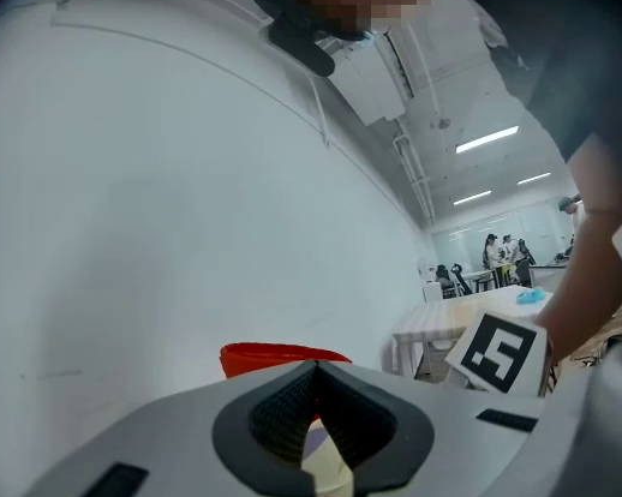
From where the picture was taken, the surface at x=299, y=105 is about 1.177 meters away.
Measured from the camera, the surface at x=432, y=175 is 4.015 meters away.
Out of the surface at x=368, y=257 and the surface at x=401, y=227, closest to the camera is the surface at x=368, y=257.
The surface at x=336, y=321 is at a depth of 0.695 meters.
